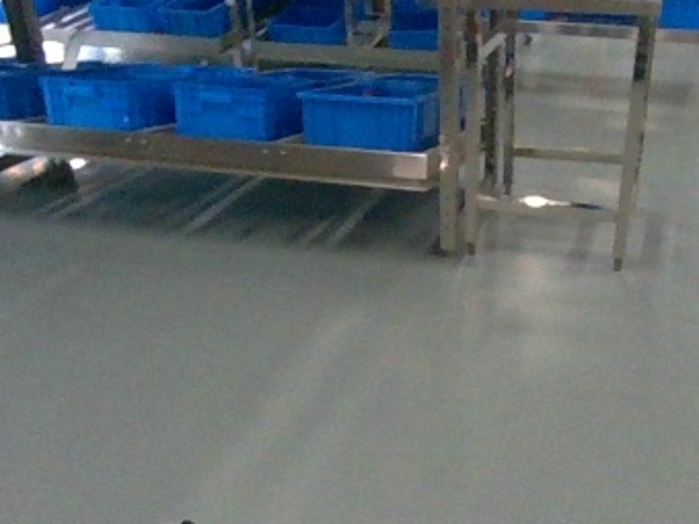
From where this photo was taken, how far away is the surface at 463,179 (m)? Estimated at 2.539 metres.
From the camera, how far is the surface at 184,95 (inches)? I'd estimate 104.6 inches.
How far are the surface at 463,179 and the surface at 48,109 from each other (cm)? The distance is about 131.9 centimetres.
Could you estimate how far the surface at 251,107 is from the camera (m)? 2.589 metres.
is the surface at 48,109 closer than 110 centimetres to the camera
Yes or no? no
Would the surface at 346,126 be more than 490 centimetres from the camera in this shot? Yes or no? no
